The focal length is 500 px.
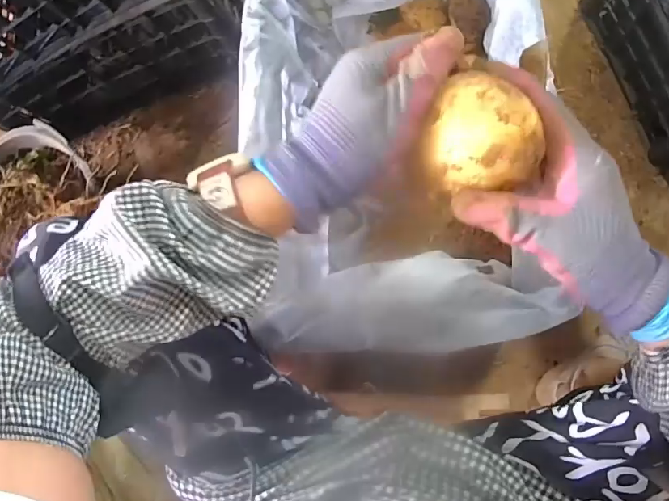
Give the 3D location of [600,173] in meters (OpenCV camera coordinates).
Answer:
(0.146, -0.039, 0.244)

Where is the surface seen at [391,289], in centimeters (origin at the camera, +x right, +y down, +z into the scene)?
(6.9, 4.9, 61.9)

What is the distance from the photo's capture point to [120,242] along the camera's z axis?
26.2cm

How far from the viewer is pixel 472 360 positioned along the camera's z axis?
769 mm

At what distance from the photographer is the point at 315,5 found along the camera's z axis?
0.719 meters

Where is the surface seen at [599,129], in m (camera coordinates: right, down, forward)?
(0.437, -0.192, 0.725)

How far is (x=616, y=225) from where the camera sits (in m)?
0.243

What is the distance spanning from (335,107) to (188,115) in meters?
0.685

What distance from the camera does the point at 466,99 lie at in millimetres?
246

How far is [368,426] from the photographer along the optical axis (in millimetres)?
465

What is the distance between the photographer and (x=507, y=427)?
1.581 ft

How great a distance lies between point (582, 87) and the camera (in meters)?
0.728

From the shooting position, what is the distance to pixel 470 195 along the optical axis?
257 mm
